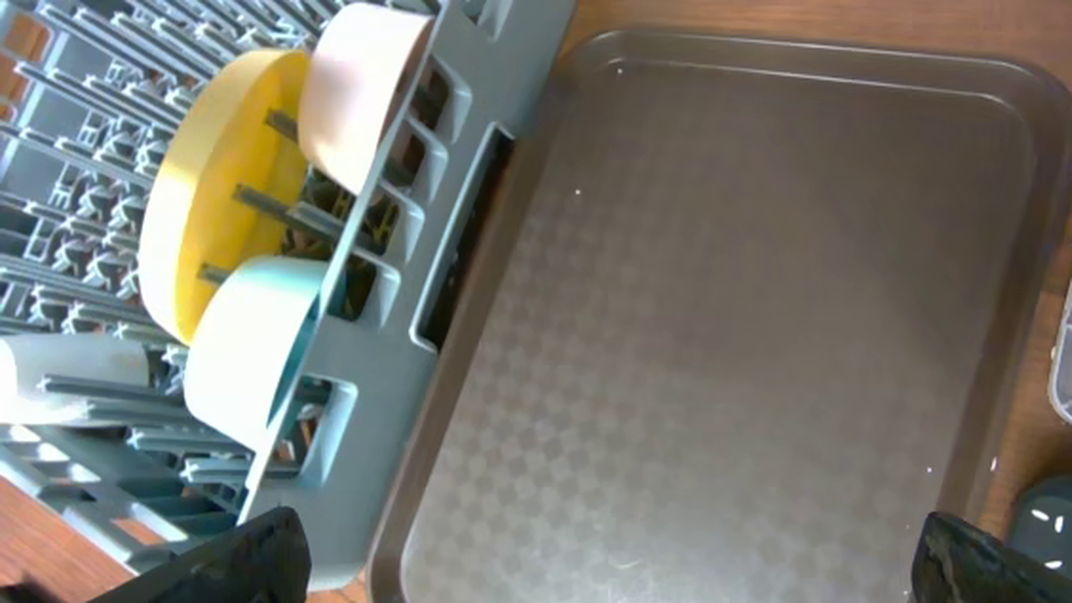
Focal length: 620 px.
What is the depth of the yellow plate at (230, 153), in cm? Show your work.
True span ≈ 16.0 cm
Opposite edges: (173, 334), (277, 50)
Span in pixels = √((277 - 173)² + (334 - 50)²) = 302 px
Depth = focal length · true span / span in pixels = 620 · 16.0 / 302 = 32.8 cm
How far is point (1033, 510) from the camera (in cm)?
27.5
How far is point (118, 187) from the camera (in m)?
0.553
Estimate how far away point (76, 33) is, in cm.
55.8
